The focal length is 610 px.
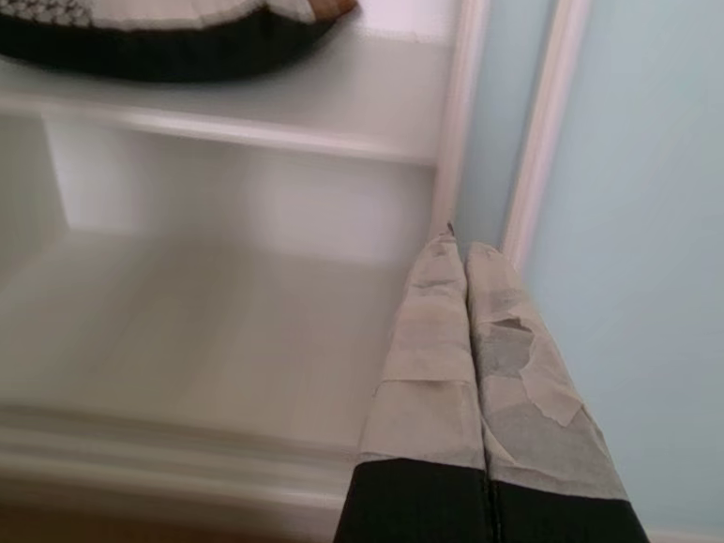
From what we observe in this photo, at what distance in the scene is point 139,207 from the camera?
1168 millimetres

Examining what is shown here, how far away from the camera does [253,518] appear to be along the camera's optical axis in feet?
2.566

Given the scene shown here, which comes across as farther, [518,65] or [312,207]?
[312,207]

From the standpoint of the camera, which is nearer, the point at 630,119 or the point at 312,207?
the point at 630,119

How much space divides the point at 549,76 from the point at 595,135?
0.209ft

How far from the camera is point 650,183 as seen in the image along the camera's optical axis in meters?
0.497

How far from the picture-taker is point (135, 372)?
0.922 metres

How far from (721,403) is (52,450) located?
0.817 meters

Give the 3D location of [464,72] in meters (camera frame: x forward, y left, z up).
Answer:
(0.458, -0.078, 0.150)

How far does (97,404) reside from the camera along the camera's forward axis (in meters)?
0.873

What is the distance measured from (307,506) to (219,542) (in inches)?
4.63

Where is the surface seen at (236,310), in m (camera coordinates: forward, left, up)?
(1.037, 0.209, -0.067)

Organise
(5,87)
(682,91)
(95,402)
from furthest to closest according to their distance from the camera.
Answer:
1. (95,402)
2. (5,87)
3. (682,91)

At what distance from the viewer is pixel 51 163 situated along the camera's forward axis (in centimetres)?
111.8

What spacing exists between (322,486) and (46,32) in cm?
60.2

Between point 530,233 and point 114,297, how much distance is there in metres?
0.761

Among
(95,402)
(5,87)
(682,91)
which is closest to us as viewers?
(682,91)

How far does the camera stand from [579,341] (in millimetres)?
595

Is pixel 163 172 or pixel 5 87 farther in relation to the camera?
pixel 163 172

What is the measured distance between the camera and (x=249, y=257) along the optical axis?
44.96 inches

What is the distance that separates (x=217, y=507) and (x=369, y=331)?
0.371m

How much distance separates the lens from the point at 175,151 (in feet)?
3.512

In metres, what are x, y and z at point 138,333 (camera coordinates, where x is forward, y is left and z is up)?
(0.984, 0.353, -0.099)
